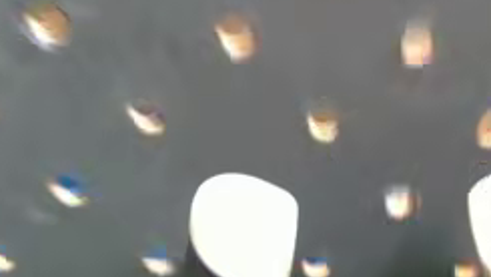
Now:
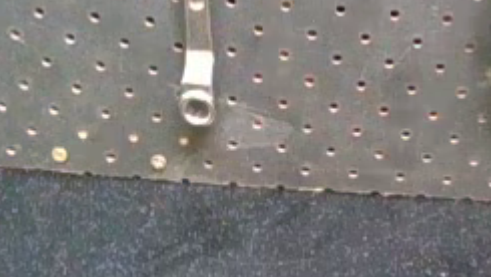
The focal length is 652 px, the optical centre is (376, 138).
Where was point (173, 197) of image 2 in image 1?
out of view
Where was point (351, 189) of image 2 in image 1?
out of view
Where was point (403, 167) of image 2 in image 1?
out of view
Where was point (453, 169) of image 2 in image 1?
out of view
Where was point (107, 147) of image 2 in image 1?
out of view
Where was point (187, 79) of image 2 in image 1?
out of view
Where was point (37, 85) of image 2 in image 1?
out of view
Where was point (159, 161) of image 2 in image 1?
out of view
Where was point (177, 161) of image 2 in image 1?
out of view
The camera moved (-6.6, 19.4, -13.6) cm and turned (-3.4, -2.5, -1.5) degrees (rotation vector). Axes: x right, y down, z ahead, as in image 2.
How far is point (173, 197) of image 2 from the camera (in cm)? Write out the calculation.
In image 1: out of view, so can't triangulate
Estimated depth ≈ 34.0 cm
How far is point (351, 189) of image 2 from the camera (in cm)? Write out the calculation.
In image 1: out of view, so can't triangulate
Estimated depth ≈ 35.8 cm
